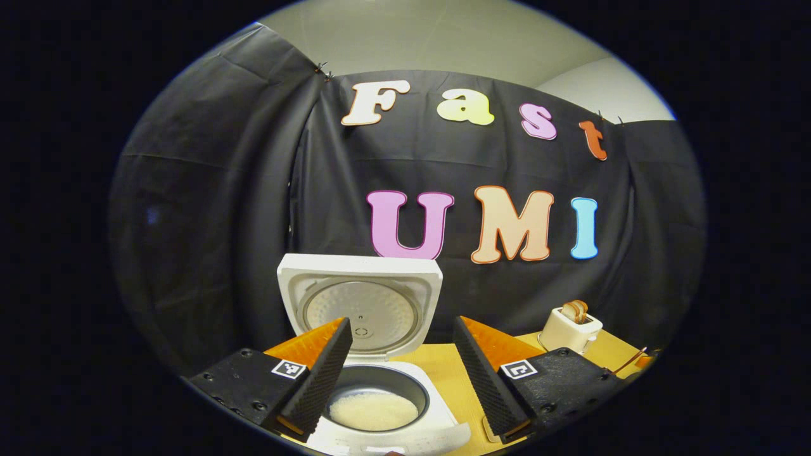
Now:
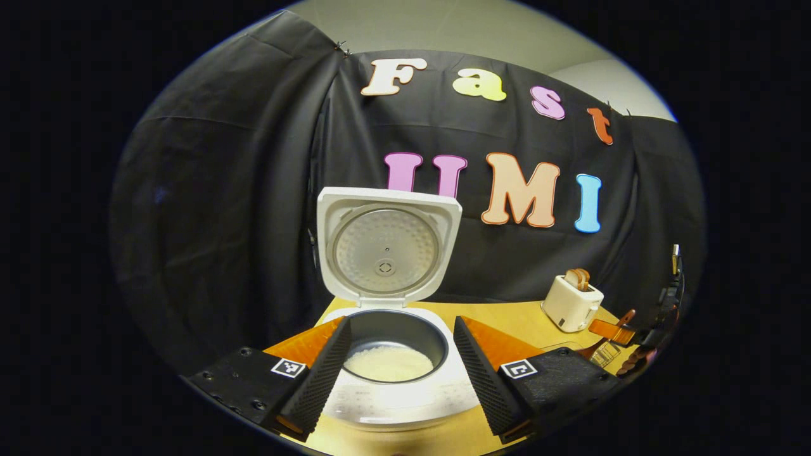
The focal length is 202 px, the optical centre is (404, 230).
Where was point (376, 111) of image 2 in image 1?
[357, 143]
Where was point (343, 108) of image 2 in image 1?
[323, 141]
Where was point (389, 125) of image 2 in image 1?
[371, 160]
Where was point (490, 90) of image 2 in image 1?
[476, 113]
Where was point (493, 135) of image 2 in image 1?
[481, 166]
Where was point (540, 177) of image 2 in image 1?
[533, 207]
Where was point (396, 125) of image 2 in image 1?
[378, 160]
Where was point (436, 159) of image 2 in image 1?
[421, 198]
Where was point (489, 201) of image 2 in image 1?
[479, 239]
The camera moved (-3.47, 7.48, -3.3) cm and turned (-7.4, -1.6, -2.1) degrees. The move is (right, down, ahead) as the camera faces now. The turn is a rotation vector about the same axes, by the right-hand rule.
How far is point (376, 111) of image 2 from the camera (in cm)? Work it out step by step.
Same point in image 1: (357, 143)
Lens distortion: too large to triangulate
Estimated depth ≈ 69.0 cm
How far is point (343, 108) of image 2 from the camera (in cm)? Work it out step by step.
Same point in image 1: (323, 141)
Lens distortion: too large to triangulate
Estimated depth ≈ 66.1 cm
